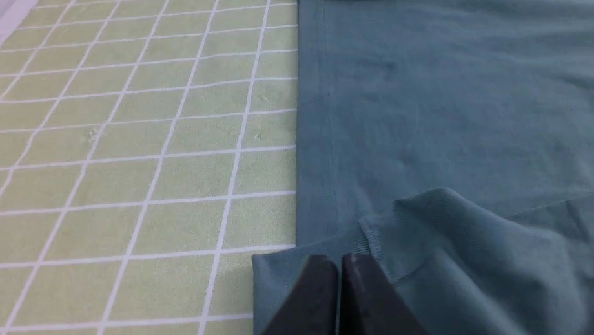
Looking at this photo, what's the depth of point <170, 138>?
The depth is 37.9 centimeters.
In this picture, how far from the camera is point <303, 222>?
The depth is 30.4 centimeters.
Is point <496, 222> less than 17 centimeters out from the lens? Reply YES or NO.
NO
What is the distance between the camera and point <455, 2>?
Its depth is about 45.4 centimeters.
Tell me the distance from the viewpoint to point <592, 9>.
Roughly 41.0 centimeters from the viewpoint.
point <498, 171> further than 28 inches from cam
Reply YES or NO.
NO
